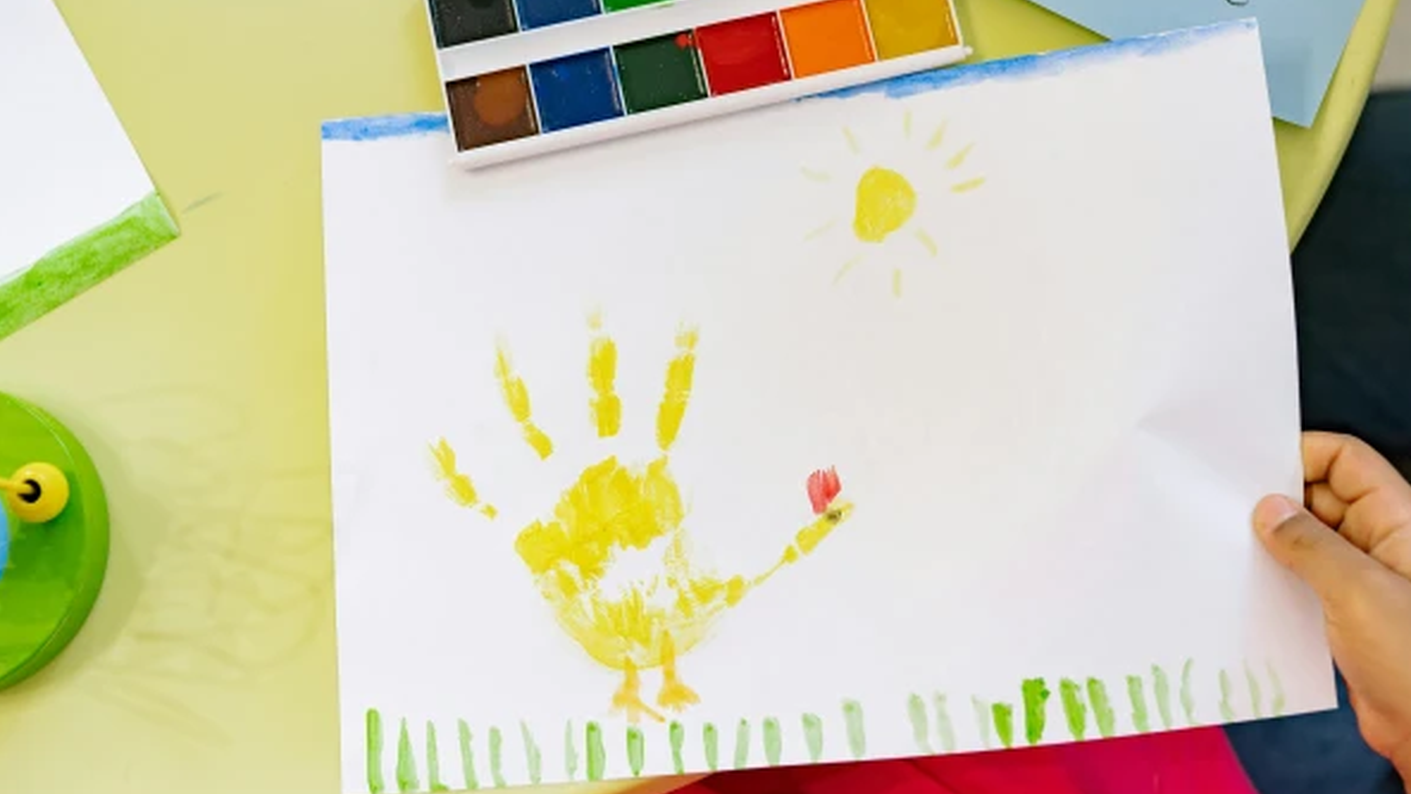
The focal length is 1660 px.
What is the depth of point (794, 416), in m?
0.50
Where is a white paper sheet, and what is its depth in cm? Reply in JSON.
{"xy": [847, 354], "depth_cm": 50.5}
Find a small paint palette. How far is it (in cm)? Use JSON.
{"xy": [680, 29], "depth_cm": 51.5}
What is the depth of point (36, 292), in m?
0.51
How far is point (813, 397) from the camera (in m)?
0.50
